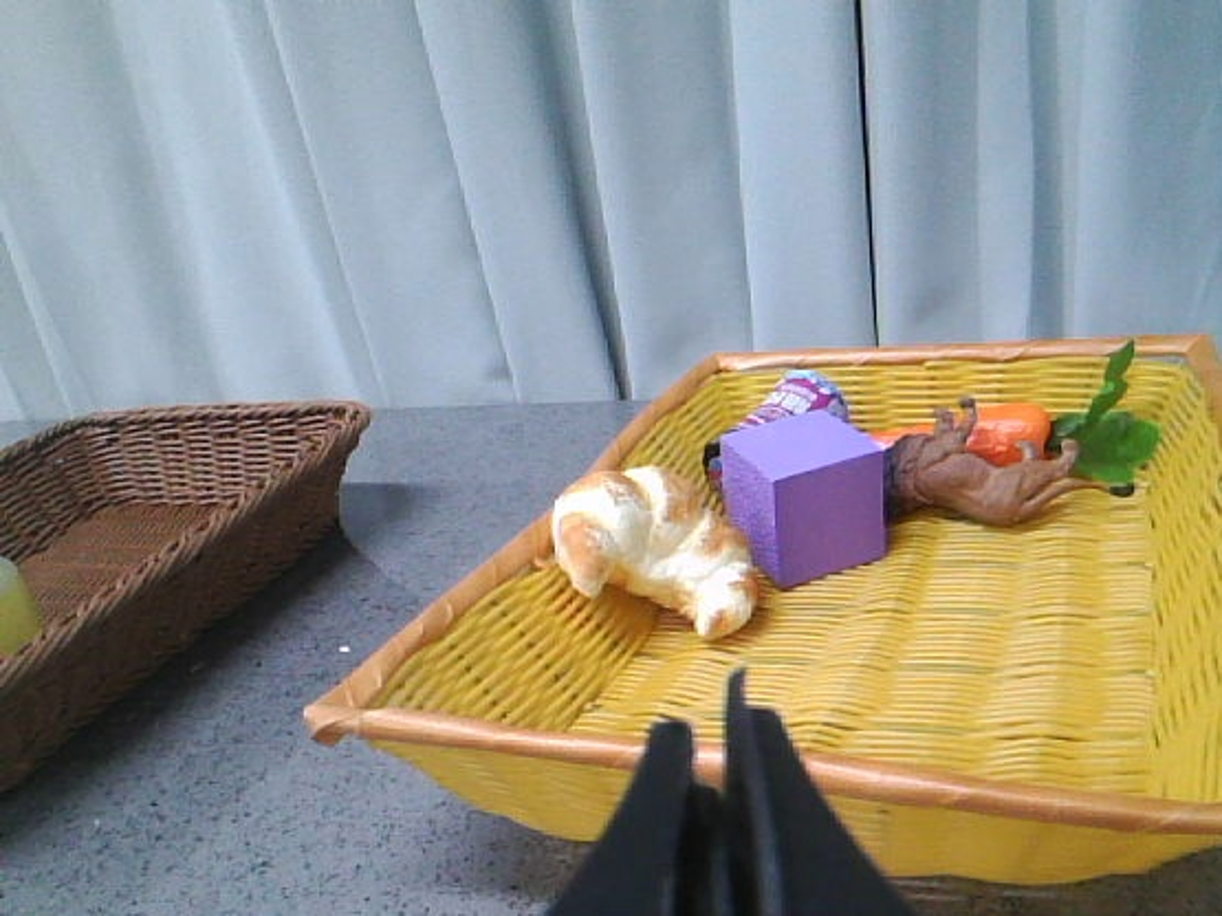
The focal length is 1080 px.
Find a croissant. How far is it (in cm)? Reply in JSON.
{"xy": [639, 529], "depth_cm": 46.6}
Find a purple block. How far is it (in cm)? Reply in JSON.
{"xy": [804, 474], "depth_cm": 48.9}
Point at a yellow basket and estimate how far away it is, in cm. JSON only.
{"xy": [1073, 694], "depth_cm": 40.8}
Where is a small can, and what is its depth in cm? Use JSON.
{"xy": [804, 390], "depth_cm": 58.3}
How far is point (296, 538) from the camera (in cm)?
61.2
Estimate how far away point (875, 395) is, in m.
0.618
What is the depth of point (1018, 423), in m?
0.561
